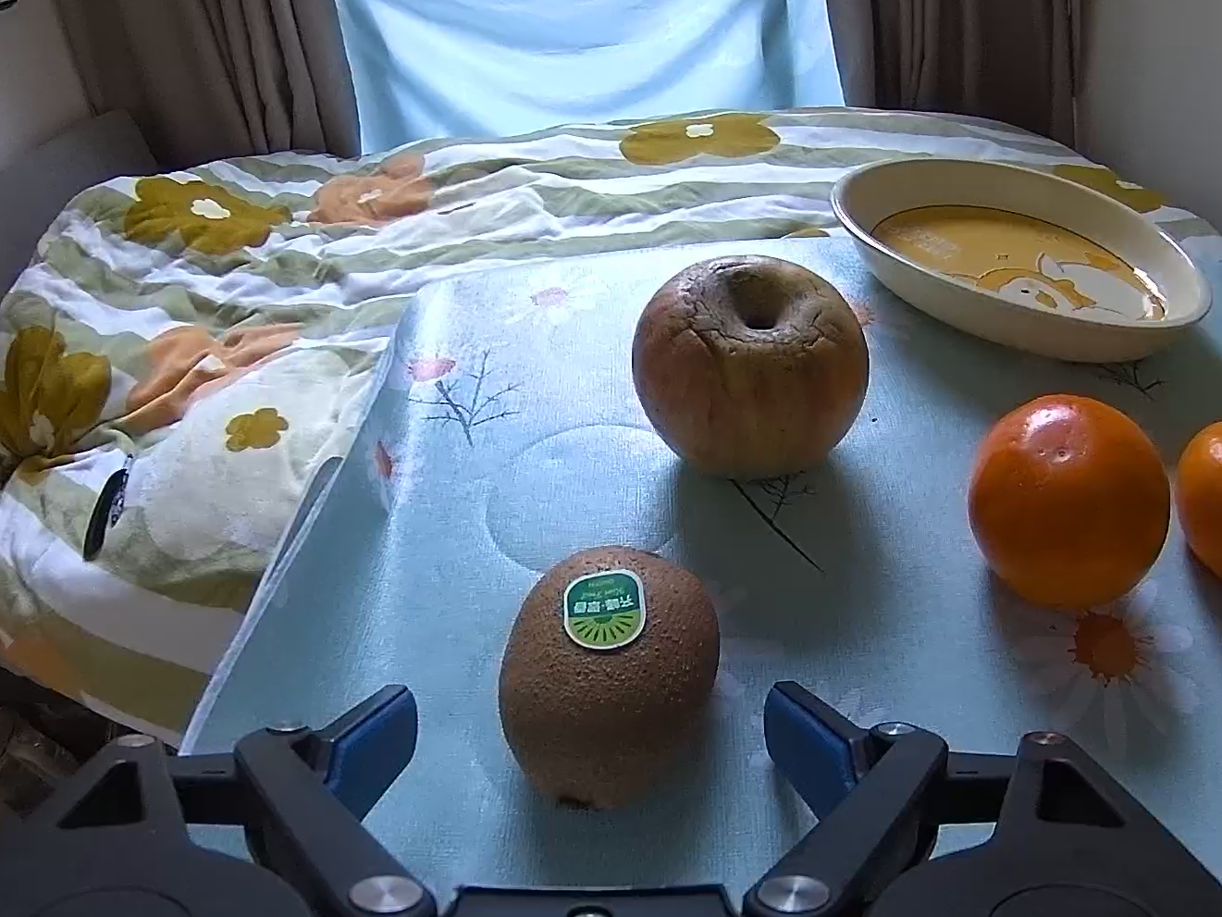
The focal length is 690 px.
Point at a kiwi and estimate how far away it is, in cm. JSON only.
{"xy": [592, 723], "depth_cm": 14.0}
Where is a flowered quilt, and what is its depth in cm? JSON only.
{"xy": [191, 339], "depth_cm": 80.2}
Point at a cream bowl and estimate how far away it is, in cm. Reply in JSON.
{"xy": [1018, 305], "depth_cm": 20.8}
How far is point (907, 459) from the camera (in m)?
0.215
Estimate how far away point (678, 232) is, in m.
0.778
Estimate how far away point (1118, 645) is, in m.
0.153
